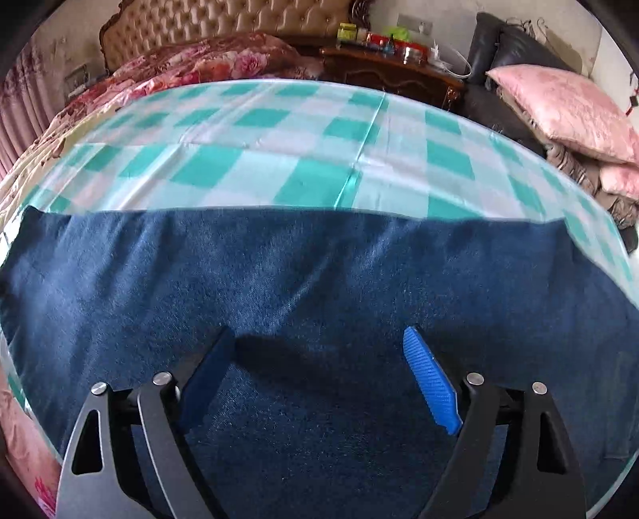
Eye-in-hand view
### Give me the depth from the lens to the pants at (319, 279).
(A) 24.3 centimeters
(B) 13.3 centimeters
(B) 13.3 centimeters

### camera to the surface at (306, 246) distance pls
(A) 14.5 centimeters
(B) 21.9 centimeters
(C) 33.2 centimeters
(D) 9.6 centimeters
(A) 14.5 centimeters

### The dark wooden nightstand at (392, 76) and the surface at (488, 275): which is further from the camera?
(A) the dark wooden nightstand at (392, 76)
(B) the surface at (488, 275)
(A) the dark wooden nightstand at (392, 76)

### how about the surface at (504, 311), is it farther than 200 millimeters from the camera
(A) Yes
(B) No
(B) No

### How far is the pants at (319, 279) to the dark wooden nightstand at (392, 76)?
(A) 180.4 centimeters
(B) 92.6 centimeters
(B) 92.6 centimeters

